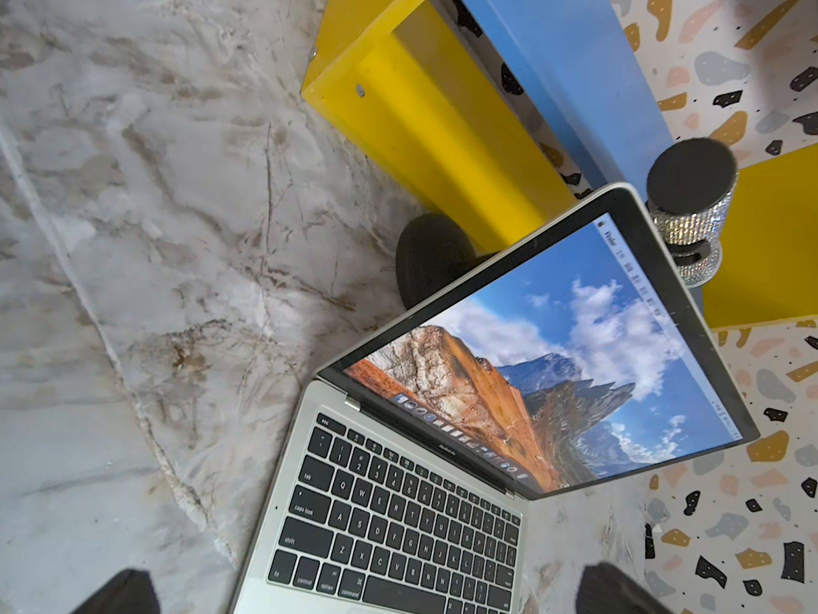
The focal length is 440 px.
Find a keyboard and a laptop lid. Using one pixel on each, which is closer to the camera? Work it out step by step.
Keyboard: at (387, 538), depth ≈ 32.8 cm
Laptop lid: at (552, 373), depth ≈ 28.7 cm
Compare the depths: 28.7 < 32.8
Closer to the camera: laptop lid
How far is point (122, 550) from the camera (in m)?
0.218
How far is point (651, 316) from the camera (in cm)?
24.4
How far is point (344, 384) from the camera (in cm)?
30.8
